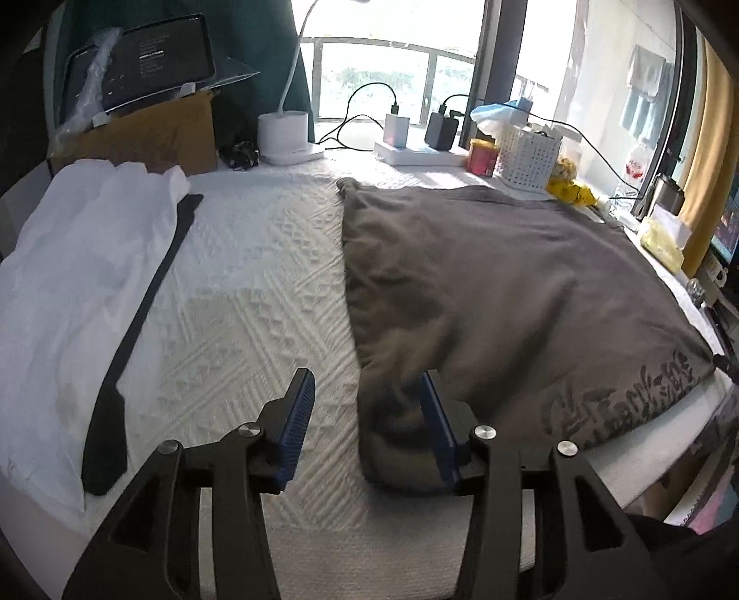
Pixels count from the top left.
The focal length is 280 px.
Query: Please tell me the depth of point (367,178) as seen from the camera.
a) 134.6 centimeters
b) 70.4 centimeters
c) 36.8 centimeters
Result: c)
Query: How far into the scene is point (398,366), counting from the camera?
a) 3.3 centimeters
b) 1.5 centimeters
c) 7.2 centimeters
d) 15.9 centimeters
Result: d)
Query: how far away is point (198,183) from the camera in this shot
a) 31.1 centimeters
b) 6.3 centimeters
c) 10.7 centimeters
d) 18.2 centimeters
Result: a)
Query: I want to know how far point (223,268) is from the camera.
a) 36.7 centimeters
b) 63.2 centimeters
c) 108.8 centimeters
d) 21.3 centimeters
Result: d)
